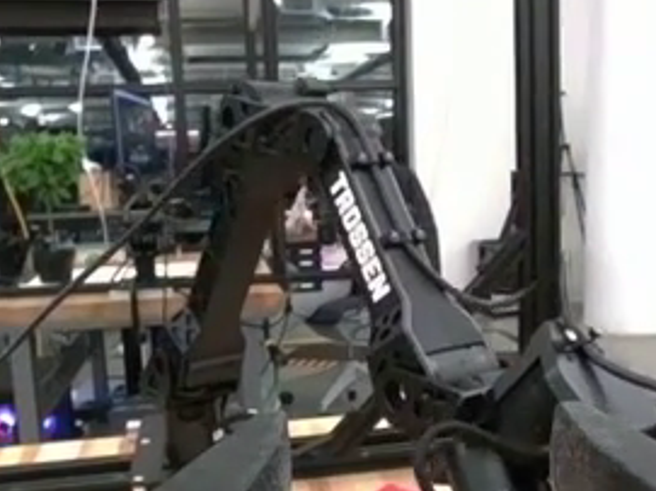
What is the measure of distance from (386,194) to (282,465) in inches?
17.74

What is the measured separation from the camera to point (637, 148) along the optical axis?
4.38 meters

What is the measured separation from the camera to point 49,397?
7.088 feet

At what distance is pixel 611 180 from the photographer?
441.0 centimetres

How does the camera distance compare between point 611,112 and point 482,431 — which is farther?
point 611,112

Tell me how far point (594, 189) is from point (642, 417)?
430.0 cm

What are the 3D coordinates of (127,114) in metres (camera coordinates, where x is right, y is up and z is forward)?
(-1.066, 0.686, 4.250)

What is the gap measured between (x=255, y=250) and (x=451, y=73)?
413.5cm

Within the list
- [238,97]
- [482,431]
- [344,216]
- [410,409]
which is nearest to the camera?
[482,431]

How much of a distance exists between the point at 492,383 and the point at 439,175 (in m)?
4.21

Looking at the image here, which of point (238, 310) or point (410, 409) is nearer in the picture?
point (410, 409)

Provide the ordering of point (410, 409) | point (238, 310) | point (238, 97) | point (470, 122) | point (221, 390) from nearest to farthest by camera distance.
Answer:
point (410, 409)
point (238, 97)
point (238, 310)
point (221, 390)
point (470, 122)

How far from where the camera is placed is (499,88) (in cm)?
460.1

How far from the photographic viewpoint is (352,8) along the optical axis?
15.335 ft

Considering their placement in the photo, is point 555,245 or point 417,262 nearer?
point 417,262

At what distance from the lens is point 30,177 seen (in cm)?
245.0

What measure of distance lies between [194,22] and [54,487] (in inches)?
154.09

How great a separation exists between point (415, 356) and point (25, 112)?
4207 millimetres

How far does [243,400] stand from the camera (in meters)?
0.75

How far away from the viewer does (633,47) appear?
433.9 centimetres

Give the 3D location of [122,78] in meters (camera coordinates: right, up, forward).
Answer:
(-1.116, 0.899, 4.358)

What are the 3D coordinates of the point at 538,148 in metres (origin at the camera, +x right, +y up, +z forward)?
(0.212, 0.096, 0.794)

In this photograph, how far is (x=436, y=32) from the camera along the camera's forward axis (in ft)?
15.00
